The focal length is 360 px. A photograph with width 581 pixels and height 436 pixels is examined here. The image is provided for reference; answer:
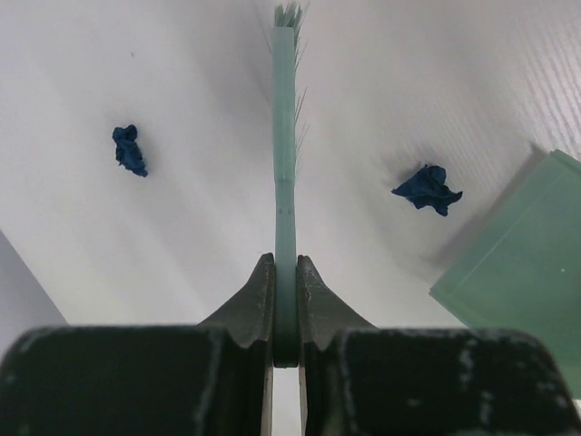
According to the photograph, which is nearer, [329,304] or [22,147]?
[329,304]

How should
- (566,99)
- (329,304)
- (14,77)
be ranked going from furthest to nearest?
1. (14,77)
2. (566,99)
3. (329,304)

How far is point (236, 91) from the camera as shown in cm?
31.5

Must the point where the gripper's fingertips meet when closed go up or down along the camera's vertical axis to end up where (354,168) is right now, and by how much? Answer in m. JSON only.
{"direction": "up", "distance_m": 0.063}

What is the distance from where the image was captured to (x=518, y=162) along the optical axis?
264 mm

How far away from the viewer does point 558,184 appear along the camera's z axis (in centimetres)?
26.1

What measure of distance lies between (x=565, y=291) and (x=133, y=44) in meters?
0.436

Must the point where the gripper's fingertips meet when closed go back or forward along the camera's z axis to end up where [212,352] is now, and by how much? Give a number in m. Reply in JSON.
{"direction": "back", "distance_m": 0.111}

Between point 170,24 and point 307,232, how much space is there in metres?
0.224

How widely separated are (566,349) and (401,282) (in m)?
0.145

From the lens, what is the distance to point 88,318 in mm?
492

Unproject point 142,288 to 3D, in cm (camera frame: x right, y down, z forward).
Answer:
(-18.8, 8.3, 43.7)

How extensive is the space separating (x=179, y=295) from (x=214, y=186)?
15.1 centimetres

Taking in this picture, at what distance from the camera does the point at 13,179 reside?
0.445 m

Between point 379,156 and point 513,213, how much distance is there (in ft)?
0.373

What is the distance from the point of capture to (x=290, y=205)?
14.8 centimetres

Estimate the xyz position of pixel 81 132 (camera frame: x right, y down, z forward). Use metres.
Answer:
(-0.232, -0.097, 0.385)

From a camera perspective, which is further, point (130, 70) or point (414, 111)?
point (130, 70)

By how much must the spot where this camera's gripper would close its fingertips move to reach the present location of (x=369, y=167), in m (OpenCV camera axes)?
(0.066, -0.063, 0.151)

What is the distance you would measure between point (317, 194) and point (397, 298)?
123 mm

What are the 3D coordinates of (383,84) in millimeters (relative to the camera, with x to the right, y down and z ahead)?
(70, -106, 275)

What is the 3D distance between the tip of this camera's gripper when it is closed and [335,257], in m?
0.195

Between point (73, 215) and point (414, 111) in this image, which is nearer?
point (414, 111)

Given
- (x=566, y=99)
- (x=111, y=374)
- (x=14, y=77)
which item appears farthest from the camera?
(x=14, y=77)

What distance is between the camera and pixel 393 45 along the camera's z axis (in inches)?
10.41

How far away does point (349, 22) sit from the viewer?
268 millimetres

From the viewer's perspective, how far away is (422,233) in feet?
1.001
